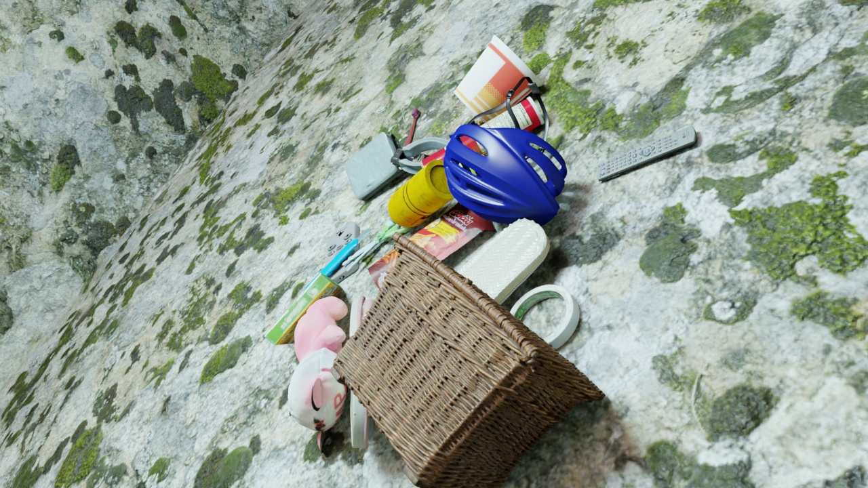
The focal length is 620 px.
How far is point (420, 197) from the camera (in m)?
1.02
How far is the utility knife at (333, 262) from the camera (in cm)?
115.8
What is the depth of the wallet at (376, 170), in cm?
128.8
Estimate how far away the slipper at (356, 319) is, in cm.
86.1
